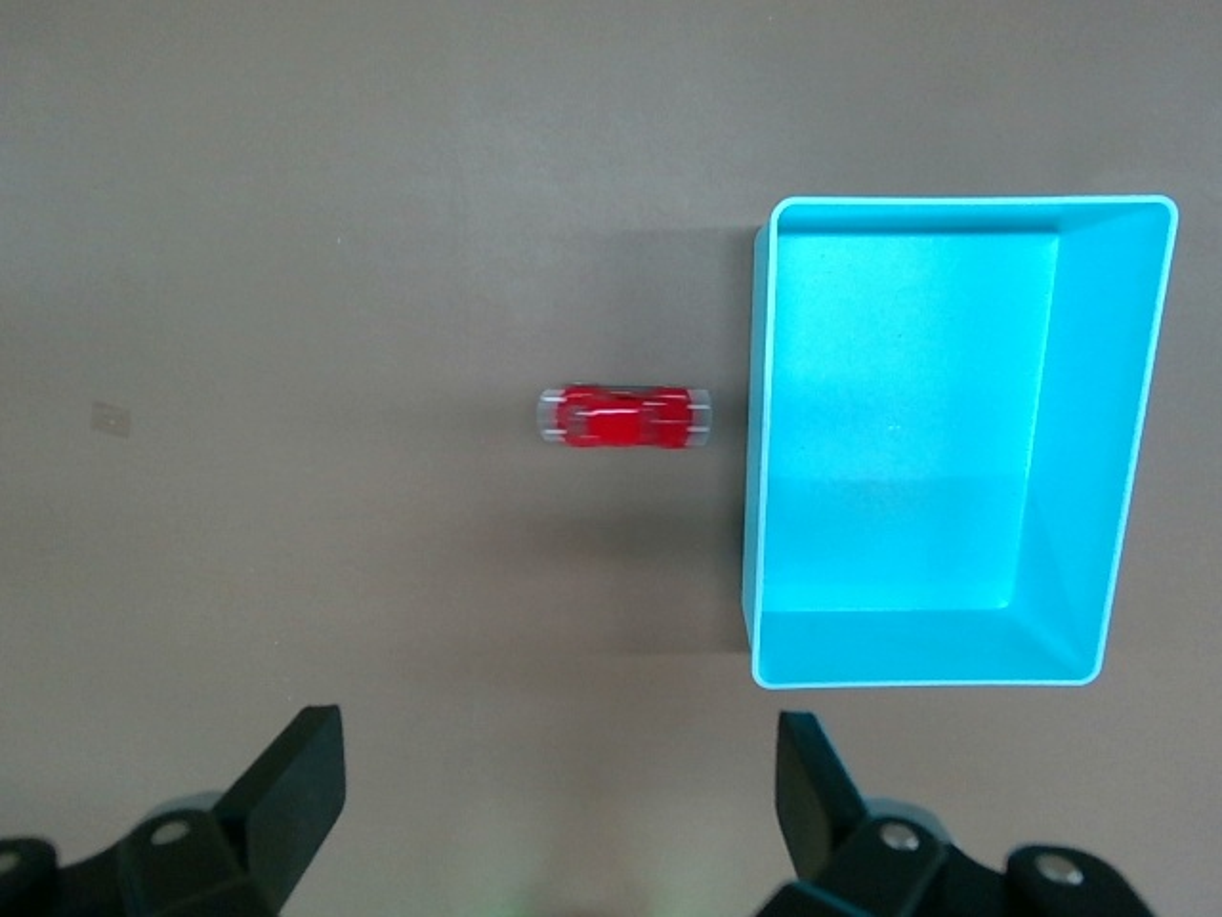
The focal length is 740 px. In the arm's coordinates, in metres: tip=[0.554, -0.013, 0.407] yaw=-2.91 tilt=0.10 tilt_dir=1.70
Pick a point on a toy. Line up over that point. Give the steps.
Toy: pixel (623, 415)
Spot straight below the gripper: (600, 434)
Offset right in the picture ≈ 0.017 m
Offset up in the picture ≈ 0.014 m
Picture right, in the arm's axes = (cos(yaw), sin(yaw)) = (cos(-2.91), sin(-2.91)) = (-0.973, -0.230)
Picture up, in the arm's axes = (-sin(yaw), cos(yaw)) = (0.230, -0.973)
Move = offset right × picture right + offset up × picture up = 0.017 × (-0.973, -0.230) + 0.014 × (0.230, -0.973) = (-0.013, -0.018) m
Target = tip + move = (0.554, -0.013) + (-0.013, -0.018) = (0.541, -0.031) m
Distance to move = √((-0.013)² + (-0.018)²) = 0.022 m
Lined up to begin with (within 0.02 m)? 0.022 ≥ 0.02, so no
